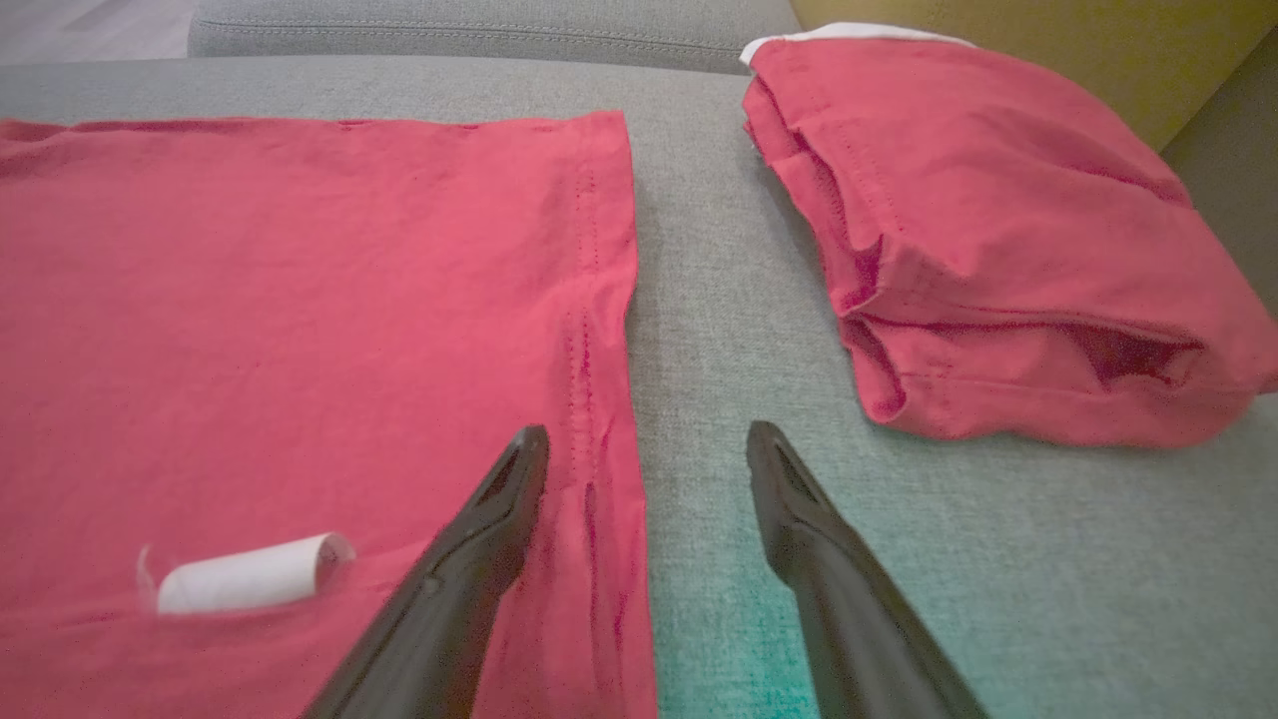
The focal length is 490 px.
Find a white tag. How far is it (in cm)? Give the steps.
Position in the image: (249, 578)
Edge pixels: (248, 551), (261, 609)
Apparent span = sqrt((261 - 248)**2 + (609 - 551)**2) = 59 px
Physical span ~ 1.1 cm
Depth = focal length * physical span / apparent span = 490 * 1.1 / 59 = 9.1 cm
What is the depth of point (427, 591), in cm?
6.8
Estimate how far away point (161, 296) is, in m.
0.13
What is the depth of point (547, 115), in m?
0.21
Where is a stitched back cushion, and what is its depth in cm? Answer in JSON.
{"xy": [449, 34], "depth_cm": 37.3}
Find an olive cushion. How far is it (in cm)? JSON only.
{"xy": [1097, 40], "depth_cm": 34.7}
